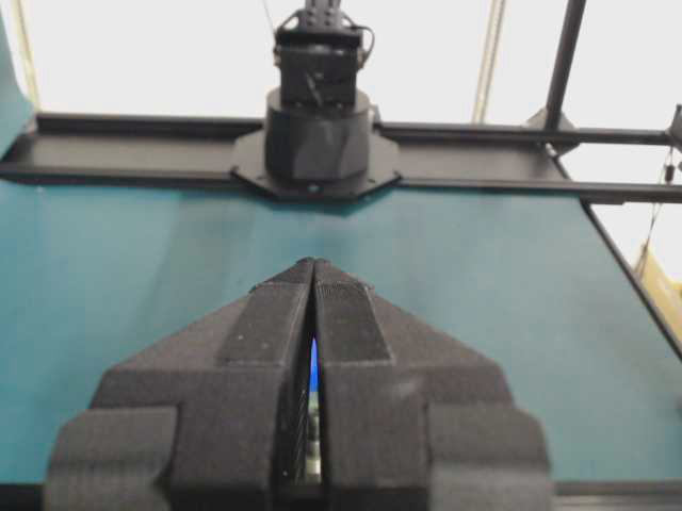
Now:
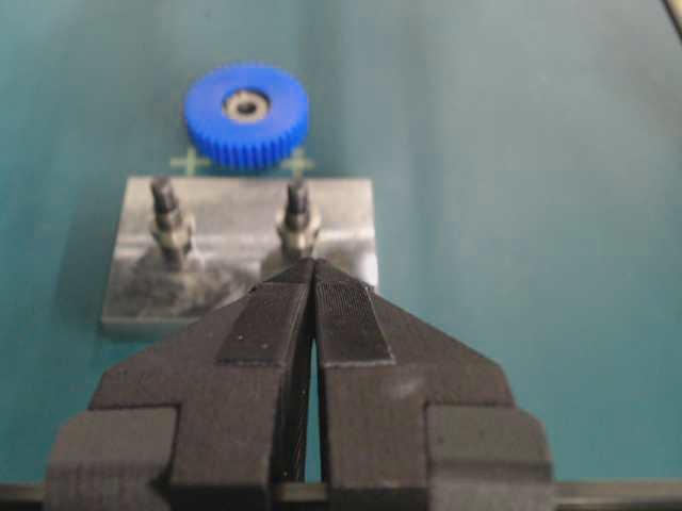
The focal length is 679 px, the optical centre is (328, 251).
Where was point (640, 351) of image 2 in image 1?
out of view
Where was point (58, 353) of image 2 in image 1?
out of view
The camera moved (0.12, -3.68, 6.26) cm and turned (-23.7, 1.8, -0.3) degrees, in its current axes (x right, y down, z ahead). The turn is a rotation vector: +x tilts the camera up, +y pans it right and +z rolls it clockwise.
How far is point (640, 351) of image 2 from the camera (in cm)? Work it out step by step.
Same point in image 1: out of view, so can't triangulate
Estimated depth ≈ 37.8 cm
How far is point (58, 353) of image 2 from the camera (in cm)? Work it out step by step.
Same point in image 1: out of view, so can't triangulate
Estimated depth ≈ 36.5 cm
